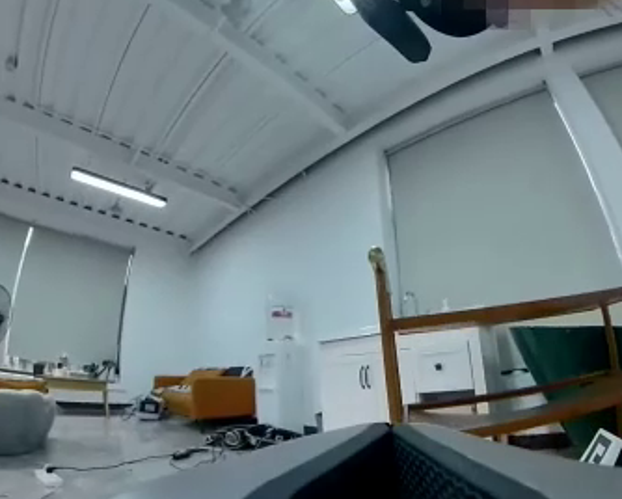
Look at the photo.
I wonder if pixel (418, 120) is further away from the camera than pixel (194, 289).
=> No.
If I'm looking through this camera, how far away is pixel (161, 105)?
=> From where the picture was taken, pixel (161, 105) is about 2.69 meters away.
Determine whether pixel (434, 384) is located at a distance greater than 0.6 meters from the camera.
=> Yes.
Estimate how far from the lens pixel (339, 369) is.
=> Seen from the camera, pixel (339, 369) lies at a depth of 1.56 meters.
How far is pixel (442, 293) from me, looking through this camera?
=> The depth of pixel (442, 293) is 1.87 meters.
